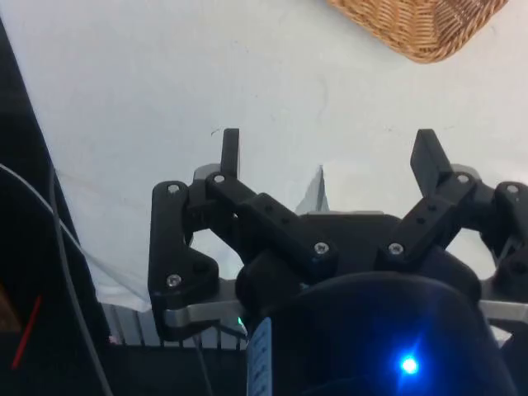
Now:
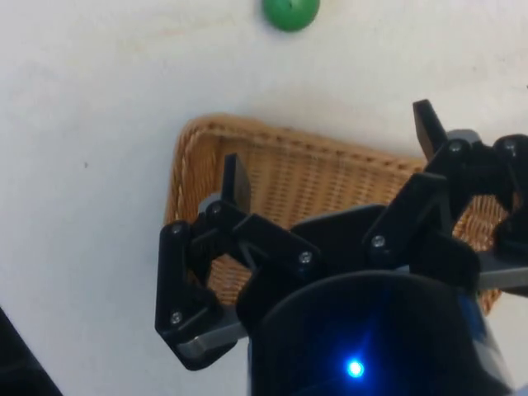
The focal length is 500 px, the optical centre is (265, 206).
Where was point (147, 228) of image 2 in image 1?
out of view
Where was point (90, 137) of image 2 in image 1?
out of view
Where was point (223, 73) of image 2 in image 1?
out of view
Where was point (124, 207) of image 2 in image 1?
out of view
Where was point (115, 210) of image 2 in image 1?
out of view
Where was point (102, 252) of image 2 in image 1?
out of view
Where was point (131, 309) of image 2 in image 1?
out of view
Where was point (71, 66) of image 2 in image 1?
out of view
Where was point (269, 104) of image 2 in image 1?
out of view
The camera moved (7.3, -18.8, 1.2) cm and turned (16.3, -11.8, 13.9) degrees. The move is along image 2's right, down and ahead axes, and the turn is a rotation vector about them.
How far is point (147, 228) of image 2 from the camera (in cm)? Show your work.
In image 1: out of view, so can't triangulate
Depth ≈ 50.0 cm
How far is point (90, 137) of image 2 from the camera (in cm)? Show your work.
In image 1: out of view, so can't triangulate
Depth ≈ 45.3 cm
